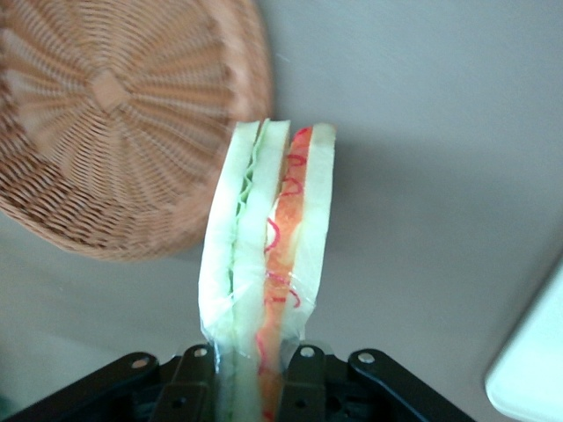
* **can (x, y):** No can visible
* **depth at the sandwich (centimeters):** 12.5
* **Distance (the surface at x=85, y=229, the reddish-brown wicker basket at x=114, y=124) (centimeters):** 10.3
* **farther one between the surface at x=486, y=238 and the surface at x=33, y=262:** surface at x=33, y=262
